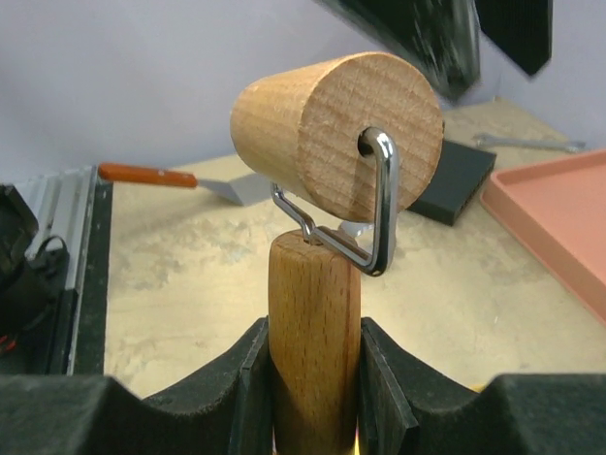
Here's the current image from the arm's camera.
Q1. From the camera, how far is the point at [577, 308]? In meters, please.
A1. 0.410 meters.

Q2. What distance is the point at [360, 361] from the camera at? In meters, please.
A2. 0.106 meters.

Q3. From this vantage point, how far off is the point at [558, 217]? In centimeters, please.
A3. 49.5 centimeters.

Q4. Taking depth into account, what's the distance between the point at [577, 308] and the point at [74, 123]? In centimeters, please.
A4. 69.0 centimeters.

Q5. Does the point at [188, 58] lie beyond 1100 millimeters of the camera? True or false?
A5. False.

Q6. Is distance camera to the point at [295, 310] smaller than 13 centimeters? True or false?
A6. True.

